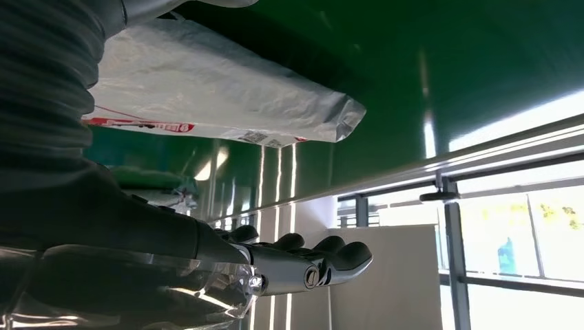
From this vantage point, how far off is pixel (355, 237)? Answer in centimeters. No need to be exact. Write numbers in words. Three hundred ninety-eight centimetres.
